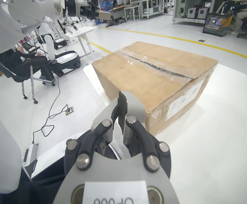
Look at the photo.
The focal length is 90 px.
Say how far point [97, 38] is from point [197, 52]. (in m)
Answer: approx. 3.465 metres
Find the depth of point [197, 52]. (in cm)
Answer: approx. 156.2 centimetres
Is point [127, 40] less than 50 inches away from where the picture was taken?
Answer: nope
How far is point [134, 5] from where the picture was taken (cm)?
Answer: approx. 409.1 centimetres
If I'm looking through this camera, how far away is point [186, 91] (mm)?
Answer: approx. 202 millimetres
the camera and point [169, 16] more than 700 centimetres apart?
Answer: nope
